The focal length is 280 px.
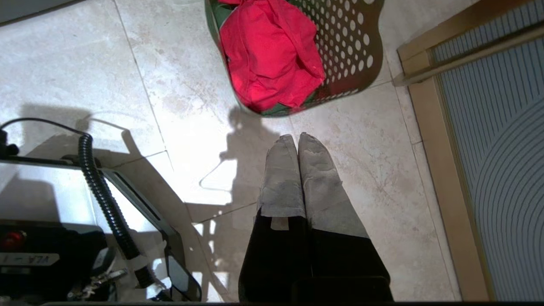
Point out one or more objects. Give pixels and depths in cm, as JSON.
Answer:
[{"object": "ribbed panel", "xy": [496, 170], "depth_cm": 62.8}]

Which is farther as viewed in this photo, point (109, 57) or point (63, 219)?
point (109, 57)

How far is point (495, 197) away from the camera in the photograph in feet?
2.135

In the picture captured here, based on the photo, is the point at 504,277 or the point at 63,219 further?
the point at 504,277

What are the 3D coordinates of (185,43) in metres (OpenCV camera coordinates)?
(-0.230, -0.292, 0.741)

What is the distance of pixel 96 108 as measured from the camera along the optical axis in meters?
0.707

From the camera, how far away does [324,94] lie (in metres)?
0.733

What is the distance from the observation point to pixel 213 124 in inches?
29.99

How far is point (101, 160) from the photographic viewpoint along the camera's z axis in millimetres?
710

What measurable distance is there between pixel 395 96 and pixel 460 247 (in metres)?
0.489

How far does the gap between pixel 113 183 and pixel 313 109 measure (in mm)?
544

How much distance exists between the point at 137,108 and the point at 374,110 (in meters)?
0.669

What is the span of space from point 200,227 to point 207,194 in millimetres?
94

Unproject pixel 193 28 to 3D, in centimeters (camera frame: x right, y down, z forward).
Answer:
(-21.1, -33.4, 74.3)

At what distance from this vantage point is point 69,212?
468 millimetres

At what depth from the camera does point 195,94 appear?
0.750 meters

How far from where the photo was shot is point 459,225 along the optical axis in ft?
2.591

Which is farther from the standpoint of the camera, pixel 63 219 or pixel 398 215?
pixel 398 215
